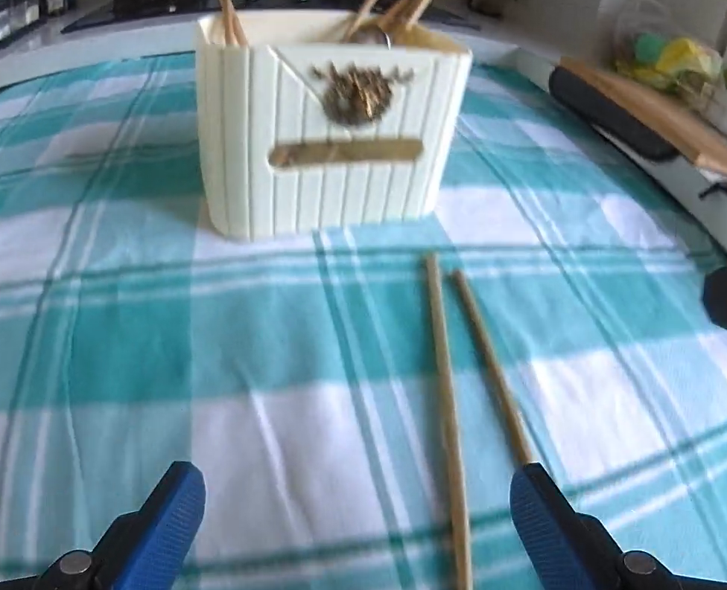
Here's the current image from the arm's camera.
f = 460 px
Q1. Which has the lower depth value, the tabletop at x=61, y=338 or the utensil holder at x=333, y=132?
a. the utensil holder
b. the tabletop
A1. b. the tabletop

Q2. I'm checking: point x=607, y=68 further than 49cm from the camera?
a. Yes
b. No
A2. a. Yes

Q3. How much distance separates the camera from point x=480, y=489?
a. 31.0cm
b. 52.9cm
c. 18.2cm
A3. c. 18.2cm

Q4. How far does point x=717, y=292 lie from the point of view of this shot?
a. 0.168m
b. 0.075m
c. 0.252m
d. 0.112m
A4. d. 0.112m

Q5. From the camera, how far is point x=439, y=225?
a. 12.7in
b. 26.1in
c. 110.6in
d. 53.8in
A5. a. 12.7in

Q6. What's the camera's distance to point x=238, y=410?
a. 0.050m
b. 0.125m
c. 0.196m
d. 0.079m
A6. c. 0.196m

